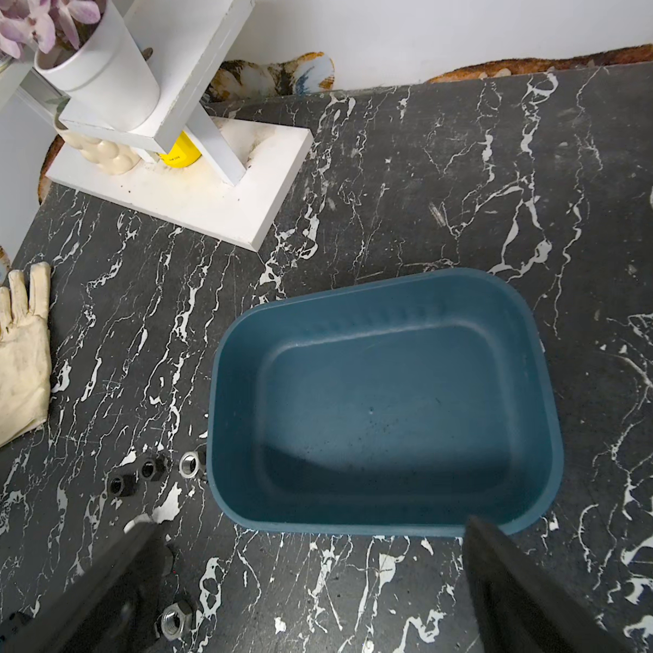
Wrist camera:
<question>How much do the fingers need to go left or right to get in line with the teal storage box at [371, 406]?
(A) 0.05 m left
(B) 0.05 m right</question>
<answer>(B) 0.05 m right</answer>
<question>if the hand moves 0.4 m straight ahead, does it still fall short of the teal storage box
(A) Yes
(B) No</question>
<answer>(B) No</answer>
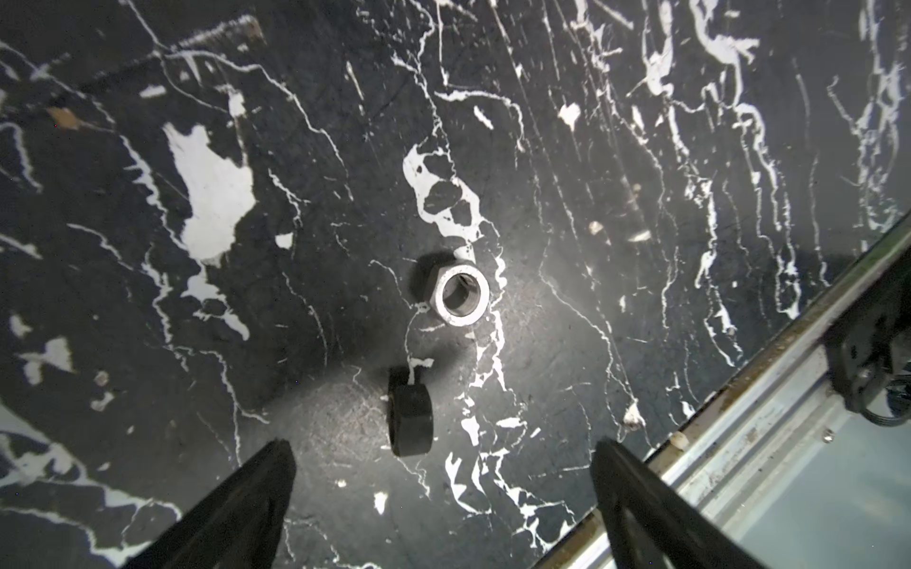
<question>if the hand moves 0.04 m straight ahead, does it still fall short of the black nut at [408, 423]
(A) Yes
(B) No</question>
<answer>(B) No</answer>
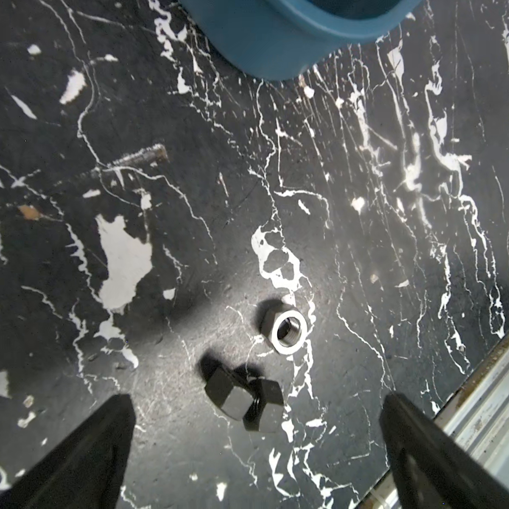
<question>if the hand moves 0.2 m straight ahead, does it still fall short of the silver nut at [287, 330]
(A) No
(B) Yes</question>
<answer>(A) No</answer>
